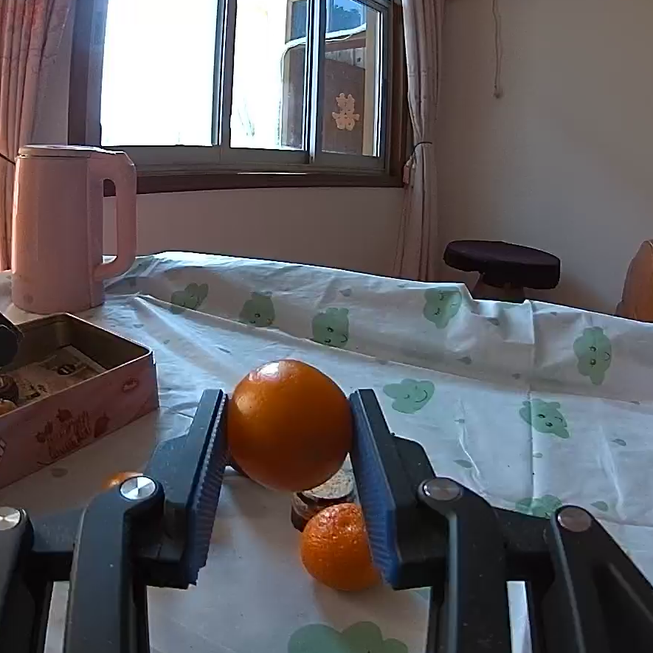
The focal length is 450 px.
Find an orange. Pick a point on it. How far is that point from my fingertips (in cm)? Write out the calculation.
Where the fingertips would meet: at (287, 409), depth ≈ 12.9 cm
Orange: at (288, 420), depth ≈ 10.3 cm
Forward = object depth − fingertip depth = 10.3 − 12.9 = -2.6 cm
Right of the fingertips ≈ 0.0 cm
Down from the fingertips ≈ -0.5 cm
Straight-line distance = √(forward² + right² + down²) = √((-2.6)² + 0.0² + (-0.5)²) = 2.6 cm
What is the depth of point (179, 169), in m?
1.518
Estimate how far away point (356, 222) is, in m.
2.218
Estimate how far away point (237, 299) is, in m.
0.551
